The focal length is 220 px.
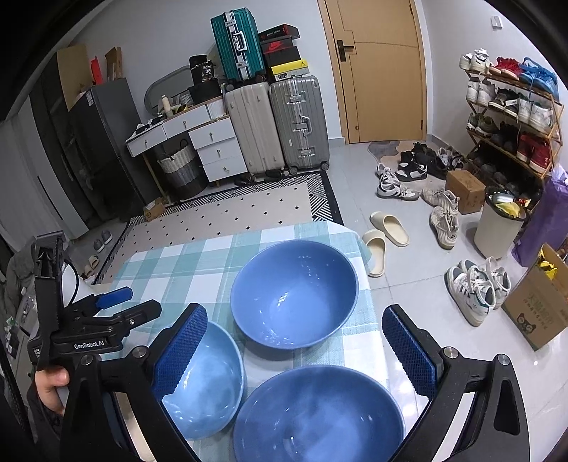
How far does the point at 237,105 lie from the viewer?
1389 millimetres

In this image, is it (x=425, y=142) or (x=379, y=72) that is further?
(x=425, y=142)

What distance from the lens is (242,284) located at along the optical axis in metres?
0.340

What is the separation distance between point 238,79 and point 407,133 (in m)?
1.949

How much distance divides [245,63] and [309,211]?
49.78 inches

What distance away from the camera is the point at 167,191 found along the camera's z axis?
2.055 metres

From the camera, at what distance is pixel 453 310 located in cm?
74.2

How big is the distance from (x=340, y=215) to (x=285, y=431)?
4.077 ft

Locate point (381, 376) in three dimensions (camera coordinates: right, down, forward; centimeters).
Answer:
(13.5, 20.0, 26.9)

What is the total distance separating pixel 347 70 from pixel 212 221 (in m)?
1.967

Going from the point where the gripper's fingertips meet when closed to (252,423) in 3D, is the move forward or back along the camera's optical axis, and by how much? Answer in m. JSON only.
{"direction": "forward", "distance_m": 0.063}

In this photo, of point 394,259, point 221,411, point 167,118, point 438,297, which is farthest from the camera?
point 167,118

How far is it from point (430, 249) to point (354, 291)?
966mm

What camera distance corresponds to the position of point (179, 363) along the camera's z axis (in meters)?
0.072

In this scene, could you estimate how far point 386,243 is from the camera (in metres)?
1.100

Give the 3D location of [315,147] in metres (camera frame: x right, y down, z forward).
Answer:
(0.181, -0.816, 1.676)

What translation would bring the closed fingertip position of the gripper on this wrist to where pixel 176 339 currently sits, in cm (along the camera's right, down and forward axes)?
(-4.9, 0.2, -5.6)

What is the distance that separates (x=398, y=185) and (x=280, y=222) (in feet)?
2.783

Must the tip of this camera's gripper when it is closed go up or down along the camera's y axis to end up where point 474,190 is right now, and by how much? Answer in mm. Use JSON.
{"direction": "up", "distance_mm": 386}

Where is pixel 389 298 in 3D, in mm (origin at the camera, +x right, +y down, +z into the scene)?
(425, 231, 875)

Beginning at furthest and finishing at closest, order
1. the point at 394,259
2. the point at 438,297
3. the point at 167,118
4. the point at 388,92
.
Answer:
1. the point at 388,92
2. the point at 167,118
3. the point at 394,259
4. the point at 438,297

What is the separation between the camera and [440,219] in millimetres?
1025

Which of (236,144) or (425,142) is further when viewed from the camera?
(425,142)

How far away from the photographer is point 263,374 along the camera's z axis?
309 mm

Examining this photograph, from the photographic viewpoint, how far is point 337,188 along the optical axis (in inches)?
61.75

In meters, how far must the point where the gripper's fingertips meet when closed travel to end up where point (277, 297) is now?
0.260

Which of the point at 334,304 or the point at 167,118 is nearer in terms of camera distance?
the point at 334,304
